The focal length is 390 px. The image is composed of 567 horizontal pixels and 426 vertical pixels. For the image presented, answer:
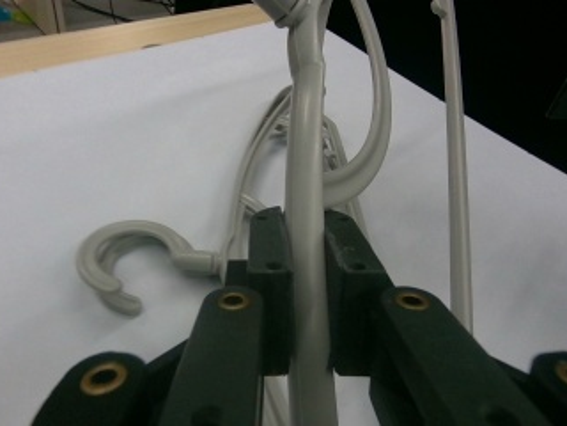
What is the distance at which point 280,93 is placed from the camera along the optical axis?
1.273ft

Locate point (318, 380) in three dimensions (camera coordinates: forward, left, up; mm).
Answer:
(75, -7, -32)

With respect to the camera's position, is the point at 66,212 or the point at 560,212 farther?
the point at 560,212

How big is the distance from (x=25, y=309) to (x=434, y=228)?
1.014 ft

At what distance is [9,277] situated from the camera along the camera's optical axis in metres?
0.218

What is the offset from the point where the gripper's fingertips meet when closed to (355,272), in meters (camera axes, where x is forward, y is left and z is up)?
(-0.043, -0.008, -0.003)

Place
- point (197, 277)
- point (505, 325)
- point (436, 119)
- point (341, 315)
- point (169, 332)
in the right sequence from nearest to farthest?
1. point (341, 315)
2. point (169, 332)
3. point (197, 277)
4. point (505, 325)
5. point (436, 119)

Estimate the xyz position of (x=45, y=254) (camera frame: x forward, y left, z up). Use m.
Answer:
(0.233, 0.149, -0.026)

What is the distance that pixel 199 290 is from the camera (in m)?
0.246

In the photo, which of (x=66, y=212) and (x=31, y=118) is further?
(x=31, y=118)

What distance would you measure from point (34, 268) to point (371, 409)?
0.710 ft

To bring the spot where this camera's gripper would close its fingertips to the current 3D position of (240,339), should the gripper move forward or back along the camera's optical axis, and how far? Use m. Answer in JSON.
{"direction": "back", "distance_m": 0.059}

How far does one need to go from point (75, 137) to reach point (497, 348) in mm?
356

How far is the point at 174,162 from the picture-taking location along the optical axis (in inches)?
12.36

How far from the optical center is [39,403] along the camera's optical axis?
0.599 feet

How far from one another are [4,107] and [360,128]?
1.077ft

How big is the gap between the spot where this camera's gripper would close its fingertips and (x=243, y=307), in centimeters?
5.2

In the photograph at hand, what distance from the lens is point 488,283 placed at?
31.3cm

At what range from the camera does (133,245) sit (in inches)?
9.98

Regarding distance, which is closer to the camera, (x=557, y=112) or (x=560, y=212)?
(x=557, y=112)

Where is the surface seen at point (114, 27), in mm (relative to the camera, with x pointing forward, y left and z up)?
(471, 212, 232)

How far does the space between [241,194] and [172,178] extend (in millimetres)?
57

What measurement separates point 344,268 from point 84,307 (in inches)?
7.83

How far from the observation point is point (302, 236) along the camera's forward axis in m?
0.087

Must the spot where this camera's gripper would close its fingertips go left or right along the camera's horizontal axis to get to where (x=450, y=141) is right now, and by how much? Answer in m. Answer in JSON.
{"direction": "right", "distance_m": 0.095}

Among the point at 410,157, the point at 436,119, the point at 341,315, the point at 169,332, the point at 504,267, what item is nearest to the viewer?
the point at 341,315

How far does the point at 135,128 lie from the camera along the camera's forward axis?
0.330 m
